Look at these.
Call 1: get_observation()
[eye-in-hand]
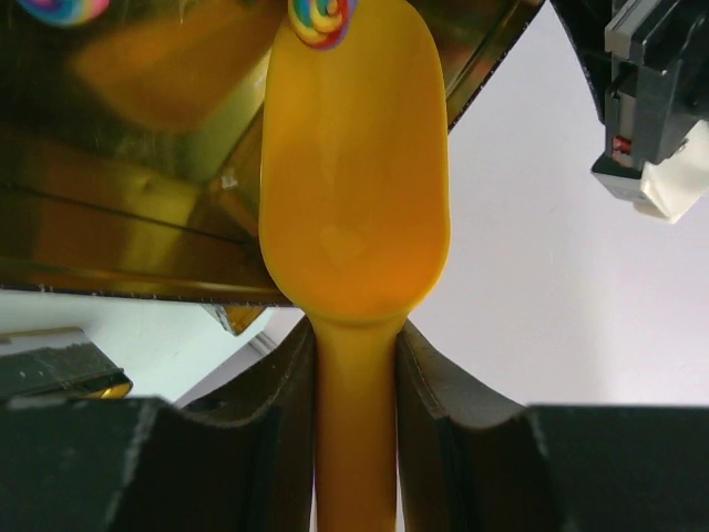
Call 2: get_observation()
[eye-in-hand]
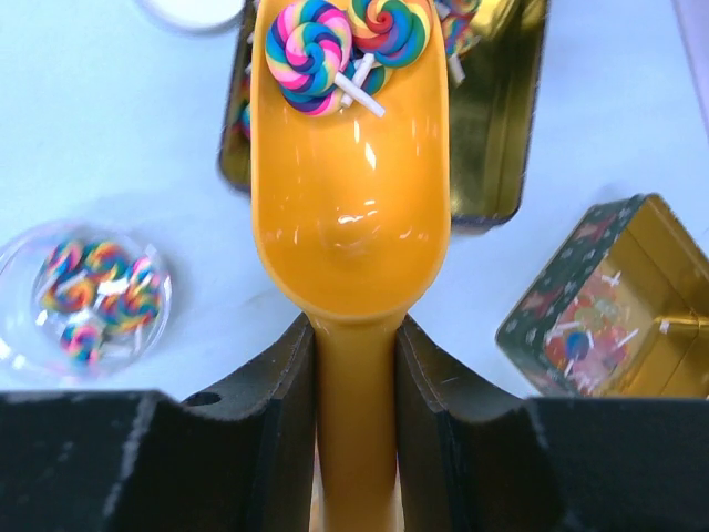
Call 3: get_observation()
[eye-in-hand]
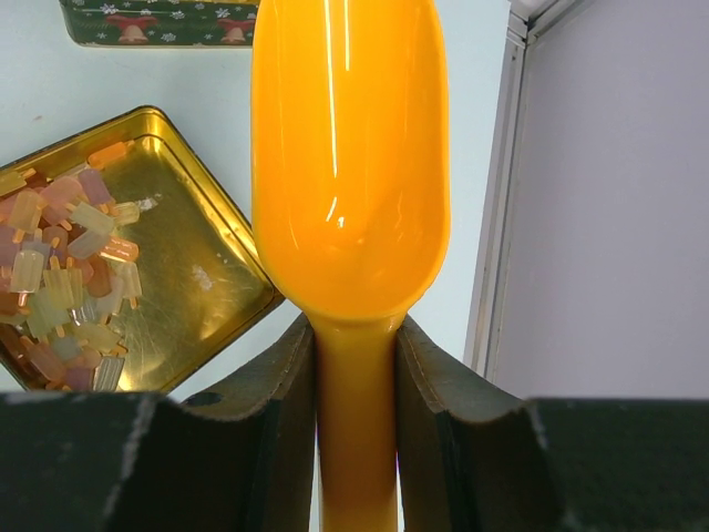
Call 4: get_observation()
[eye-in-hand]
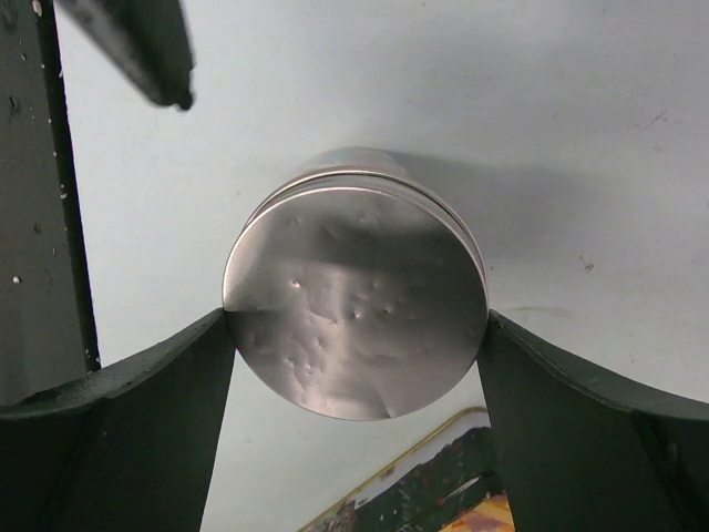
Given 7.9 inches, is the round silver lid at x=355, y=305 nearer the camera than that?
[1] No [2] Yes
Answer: [2]
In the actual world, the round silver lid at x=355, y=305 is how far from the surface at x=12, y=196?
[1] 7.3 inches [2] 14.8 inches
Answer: [1]
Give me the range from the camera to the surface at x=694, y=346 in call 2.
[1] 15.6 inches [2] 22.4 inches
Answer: [1]
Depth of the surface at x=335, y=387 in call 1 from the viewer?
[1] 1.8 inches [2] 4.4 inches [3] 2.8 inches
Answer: [2]
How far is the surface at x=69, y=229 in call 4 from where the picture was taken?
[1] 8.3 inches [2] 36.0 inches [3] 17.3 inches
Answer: [1]
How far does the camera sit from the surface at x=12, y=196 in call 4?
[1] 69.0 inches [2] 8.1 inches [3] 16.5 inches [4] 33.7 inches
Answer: [2]
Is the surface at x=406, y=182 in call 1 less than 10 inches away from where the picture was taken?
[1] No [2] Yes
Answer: [2]
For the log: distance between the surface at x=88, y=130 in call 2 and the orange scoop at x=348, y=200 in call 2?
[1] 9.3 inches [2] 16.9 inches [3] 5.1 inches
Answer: [1]
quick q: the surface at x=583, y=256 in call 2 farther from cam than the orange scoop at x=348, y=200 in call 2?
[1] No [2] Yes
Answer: [2]
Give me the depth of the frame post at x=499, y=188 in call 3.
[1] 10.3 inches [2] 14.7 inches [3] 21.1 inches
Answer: [3]
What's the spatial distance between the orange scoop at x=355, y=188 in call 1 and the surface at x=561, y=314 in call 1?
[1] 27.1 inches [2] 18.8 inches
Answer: [2]
